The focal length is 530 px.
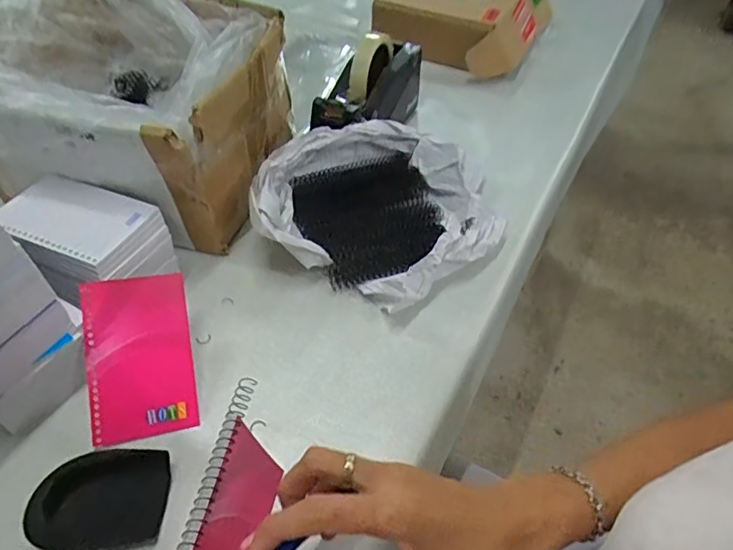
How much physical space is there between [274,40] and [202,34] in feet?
0.32

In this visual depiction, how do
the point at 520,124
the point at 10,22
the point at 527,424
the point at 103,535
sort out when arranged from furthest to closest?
the point at 527,424
the point at 520,124
the point at 10,22
the point at 103,535

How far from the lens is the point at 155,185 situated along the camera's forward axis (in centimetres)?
50.6

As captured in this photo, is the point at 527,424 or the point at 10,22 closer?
the point at 10,22

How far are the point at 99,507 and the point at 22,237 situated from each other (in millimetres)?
248

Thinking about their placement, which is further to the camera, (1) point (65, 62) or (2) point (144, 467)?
(1) point (65, 62)

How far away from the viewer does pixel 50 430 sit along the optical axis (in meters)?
0.44

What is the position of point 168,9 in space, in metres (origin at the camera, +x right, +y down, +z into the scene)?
(-0.240, -0.323, 0.649)

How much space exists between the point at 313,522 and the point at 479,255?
1.120 feet

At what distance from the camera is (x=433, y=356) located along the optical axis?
0.48m

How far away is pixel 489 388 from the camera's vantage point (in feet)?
4.71

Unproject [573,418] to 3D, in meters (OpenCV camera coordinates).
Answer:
(0.535, 0.373, 1.382)

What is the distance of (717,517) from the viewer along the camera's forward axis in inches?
9.36

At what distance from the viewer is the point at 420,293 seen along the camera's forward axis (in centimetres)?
50.2

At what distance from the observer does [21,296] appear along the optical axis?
391mm

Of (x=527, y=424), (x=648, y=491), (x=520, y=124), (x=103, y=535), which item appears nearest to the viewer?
(x=648, y=491)

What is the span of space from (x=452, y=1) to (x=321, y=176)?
0.63 metres

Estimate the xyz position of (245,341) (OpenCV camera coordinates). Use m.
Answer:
(-0.113, 0.062, 0.496)

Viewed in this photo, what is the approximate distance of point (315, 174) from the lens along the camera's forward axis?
0.61m

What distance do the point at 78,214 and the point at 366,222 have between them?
0.941 feet

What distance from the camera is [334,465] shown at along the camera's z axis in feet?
0.97

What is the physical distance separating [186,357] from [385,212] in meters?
0.28
